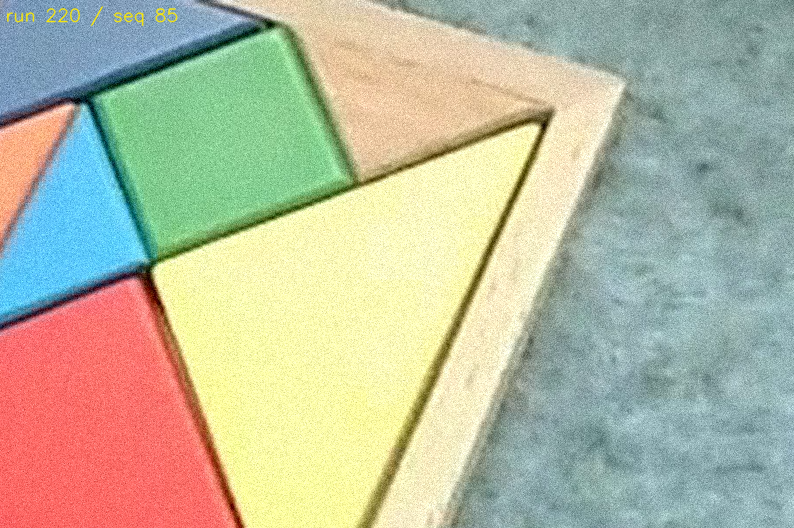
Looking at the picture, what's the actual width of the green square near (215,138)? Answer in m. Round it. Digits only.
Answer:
0.04
